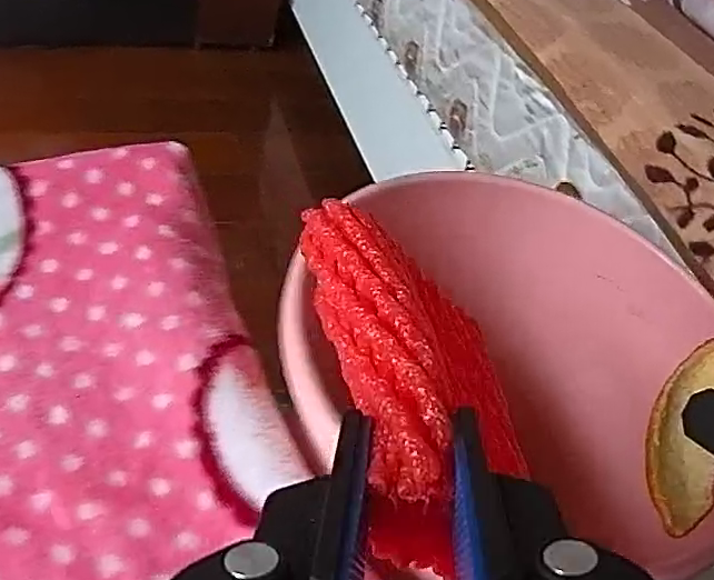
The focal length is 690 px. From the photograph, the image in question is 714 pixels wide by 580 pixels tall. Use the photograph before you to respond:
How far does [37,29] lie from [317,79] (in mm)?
612

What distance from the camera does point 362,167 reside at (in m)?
1.240

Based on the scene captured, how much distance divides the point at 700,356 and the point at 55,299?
254 mm

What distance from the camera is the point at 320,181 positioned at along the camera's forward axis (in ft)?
3.915

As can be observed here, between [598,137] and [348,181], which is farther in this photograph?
[348,181]

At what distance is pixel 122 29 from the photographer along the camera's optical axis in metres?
1.290

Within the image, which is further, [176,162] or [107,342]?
[176,162]

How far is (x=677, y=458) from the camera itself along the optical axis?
0.220 meters

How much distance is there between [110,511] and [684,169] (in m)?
0.462

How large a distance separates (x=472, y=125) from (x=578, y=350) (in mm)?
437

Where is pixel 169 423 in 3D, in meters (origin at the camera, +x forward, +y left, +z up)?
(0.243, 0.069, -0.049)

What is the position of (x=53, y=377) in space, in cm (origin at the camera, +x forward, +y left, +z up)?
(24.7, 11.8, -3.4)

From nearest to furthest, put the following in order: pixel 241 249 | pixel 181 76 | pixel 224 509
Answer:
1. pixel 224 509
2. pixel 241 249
3. pixel 181 76

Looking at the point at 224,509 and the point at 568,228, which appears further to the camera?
the point at 568,228

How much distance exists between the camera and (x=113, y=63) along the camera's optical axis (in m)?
1.304

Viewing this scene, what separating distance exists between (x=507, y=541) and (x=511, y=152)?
2.128 ft

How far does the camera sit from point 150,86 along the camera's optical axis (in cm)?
127.9

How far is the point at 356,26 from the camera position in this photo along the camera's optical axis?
107.3cm

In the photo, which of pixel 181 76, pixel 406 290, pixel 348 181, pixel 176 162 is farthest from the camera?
pixel 181 76

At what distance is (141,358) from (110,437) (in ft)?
0.117

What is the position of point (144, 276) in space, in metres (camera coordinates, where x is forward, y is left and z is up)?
(0.285, 0.092, 0.005)

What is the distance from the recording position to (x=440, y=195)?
336 mm

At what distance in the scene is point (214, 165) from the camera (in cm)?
115.9
